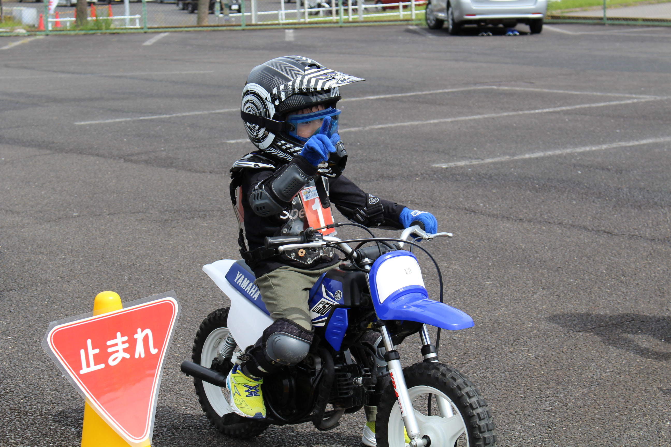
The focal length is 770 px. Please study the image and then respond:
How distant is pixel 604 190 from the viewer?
7.25m

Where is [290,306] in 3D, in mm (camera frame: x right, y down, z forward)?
(-174, 317, 2945)

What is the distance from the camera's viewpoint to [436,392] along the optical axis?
2680 mm

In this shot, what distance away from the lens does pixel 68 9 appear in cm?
3891

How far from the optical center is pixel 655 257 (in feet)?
18.5

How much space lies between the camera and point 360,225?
310cm

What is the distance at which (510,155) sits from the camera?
8688 millimetres

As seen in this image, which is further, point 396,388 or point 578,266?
point 578,266

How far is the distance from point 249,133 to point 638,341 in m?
2.57

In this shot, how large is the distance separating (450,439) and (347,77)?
1.43m

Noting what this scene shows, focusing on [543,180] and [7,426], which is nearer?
[7,426]

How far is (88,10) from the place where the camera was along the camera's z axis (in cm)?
3472

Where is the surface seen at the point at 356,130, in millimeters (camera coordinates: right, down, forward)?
(270, -1225, 10125)

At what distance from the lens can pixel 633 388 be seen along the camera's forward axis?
12.5ft

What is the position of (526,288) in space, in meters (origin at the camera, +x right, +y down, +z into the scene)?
(1.27, 0.43, 5.12)

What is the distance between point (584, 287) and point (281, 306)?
2.87 metres

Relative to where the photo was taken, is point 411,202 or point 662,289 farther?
point 411,202

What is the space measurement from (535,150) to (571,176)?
118cm

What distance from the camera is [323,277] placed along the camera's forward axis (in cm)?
301

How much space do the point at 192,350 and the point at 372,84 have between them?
10768mm

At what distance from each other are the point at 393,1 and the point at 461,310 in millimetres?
30086

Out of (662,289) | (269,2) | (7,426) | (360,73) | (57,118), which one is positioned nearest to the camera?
(7,426)

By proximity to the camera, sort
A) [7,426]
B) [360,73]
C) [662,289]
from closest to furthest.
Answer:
[7,426], [662,289], [360,73]
